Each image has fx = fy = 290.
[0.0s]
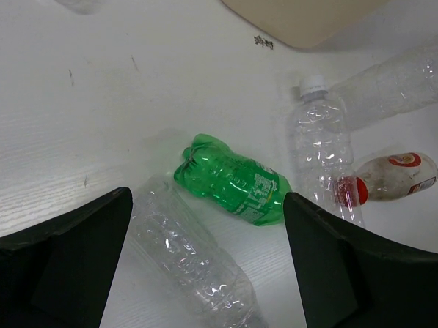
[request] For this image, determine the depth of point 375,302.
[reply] 0.063m
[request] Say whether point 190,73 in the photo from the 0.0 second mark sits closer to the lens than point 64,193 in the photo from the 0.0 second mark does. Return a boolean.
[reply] false
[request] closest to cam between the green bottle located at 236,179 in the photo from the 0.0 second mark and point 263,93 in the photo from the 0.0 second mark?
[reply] the green bottle located at 236,179 in the photo from the 0.0 second mark
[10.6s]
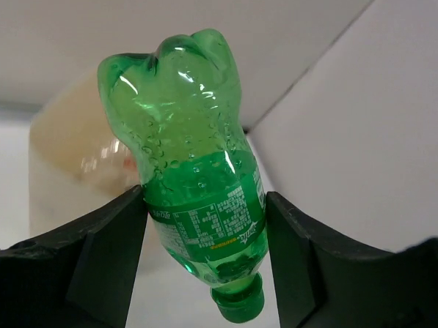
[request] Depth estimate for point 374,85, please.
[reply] 0.644m
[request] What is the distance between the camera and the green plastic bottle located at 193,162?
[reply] 0.121m
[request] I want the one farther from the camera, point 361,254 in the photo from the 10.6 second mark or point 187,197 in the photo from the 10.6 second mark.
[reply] point 187,197 in the photo from the 10.6 second mark
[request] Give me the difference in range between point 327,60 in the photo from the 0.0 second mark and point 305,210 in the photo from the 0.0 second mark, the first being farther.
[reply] 0.302m
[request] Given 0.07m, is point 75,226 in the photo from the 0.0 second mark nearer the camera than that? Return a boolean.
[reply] false
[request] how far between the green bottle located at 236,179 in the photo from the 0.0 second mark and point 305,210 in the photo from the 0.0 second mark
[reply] 0.159m
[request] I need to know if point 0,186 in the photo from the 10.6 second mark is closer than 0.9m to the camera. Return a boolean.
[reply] true
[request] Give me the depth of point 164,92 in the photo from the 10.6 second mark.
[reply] 0.121m
